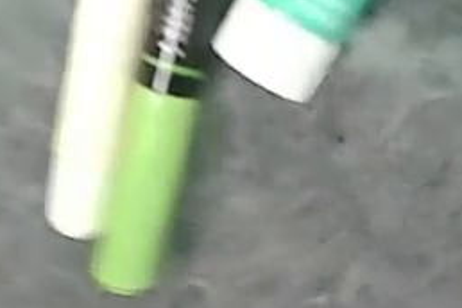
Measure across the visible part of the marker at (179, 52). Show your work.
True size ≈ 1.2 cm
Endpoints: (145, 45), (208, 59)
Apparent size = sqrt((208 - 145)^2 + (59 - 45)^2) = 65 px
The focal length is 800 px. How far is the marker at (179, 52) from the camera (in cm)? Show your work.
Depth = focal length * true size / apparent size = 800 * 1.2 / 65 = 14.8 cm
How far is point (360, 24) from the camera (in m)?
0.157
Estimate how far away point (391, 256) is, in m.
0.177
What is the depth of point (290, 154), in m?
0.165
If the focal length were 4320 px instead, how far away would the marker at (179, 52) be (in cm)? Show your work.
Depth = focal length * true size / apparent size = 4320 * 1.2 / 65 = 79.8 cm
